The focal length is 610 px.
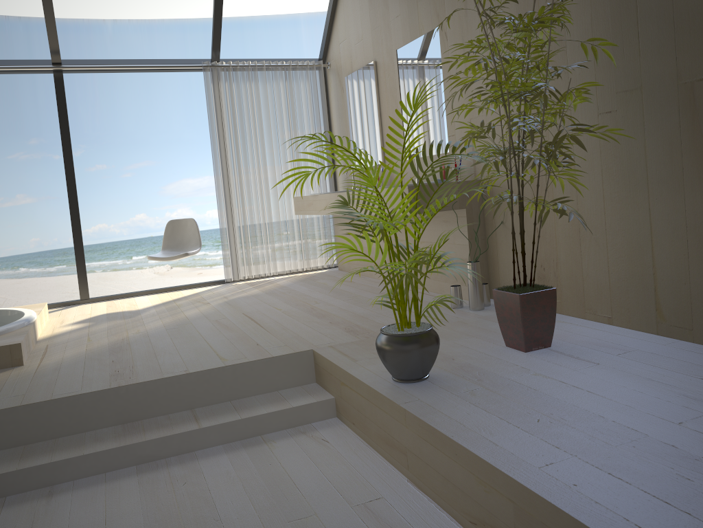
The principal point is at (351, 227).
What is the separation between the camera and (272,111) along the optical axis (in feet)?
19.4

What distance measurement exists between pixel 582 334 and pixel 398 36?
2795mm

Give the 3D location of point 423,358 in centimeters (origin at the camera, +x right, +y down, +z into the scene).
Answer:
(28, 50, 234)

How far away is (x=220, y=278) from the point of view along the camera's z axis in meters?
15.9

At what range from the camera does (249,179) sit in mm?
5819

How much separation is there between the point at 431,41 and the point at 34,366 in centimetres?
322

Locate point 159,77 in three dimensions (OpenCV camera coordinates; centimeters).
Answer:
(-484, -378, 1533)

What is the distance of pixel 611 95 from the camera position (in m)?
2.85

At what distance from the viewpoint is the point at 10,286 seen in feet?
46.0

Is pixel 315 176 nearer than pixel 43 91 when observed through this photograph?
Yes

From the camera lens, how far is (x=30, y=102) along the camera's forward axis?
14245 mm

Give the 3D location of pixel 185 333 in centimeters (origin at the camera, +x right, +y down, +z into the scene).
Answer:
(-102, 65, 374)

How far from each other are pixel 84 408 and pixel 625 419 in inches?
85.8

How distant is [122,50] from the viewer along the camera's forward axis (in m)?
15.1

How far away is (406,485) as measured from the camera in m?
2.12

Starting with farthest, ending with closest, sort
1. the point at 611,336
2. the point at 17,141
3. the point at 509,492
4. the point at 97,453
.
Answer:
the point at 17,141 → the point at 611,336 → the point at 97,453 → the point at 509,492

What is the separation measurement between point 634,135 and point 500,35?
2.48 feet

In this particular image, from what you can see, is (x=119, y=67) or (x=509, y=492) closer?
(x=509, y=492)

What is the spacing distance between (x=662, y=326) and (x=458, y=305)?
124 cm

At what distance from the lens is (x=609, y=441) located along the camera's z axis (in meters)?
1.73

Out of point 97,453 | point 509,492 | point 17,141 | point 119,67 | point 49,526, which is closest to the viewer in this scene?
point 509,492

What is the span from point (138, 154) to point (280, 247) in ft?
34.7

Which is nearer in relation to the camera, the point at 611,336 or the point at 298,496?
the point at 298,496
